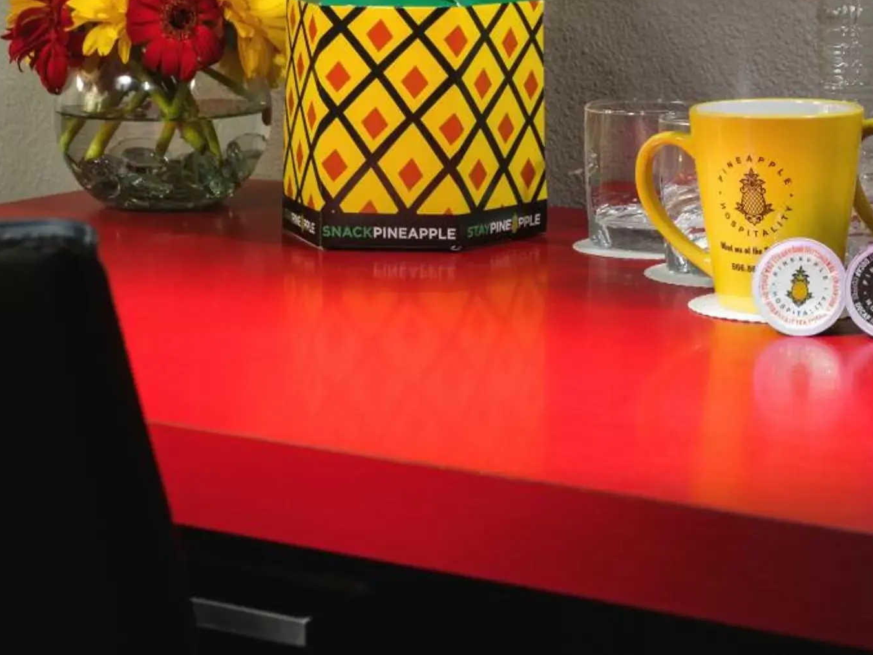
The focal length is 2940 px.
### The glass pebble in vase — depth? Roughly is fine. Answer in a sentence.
From where the picture was taken, the glass pebble in vase is about 1.7 m away.

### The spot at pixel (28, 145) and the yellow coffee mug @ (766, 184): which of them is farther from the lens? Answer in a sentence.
Given the spot at pixel (28, 145) and the yellow coffee mug @ (766, 184), the farther one from the lens is the spot at pixel (28, 145).

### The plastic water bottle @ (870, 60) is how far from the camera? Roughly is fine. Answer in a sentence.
In camera coordinates, the plastic water bottle @ (870, 60) has a depth of 1.7 m.

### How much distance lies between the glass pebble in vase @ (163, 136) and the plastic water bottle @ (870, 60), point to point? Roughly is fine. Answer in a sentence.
The actual distance between the glass pebble in vase @ (163, 136) and the plastic water bottle @ (870, 60) is close to 0.4 m.

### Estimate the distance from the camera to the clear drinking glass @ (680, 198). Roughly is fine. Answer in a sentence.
Relative to the camera, the clear drinking glass @ (680, 198) sits at a depth of 1.6 m.

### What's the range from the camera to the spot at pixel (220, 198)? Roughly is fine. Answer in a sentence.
In this image, the depth of the spot at pixel (220, 198) is roughly 1.7 m.

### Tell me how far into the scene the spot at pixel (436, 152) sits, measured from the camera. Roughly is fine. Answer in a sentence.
The spot at pixel (436, 152) lies at roughly 1.6 m from the camera.

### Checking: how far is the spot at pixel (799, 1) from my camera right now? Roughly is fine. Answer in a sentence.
In this image, the depth of the spot at pixel (799, 1) is roughly 1.7 m.

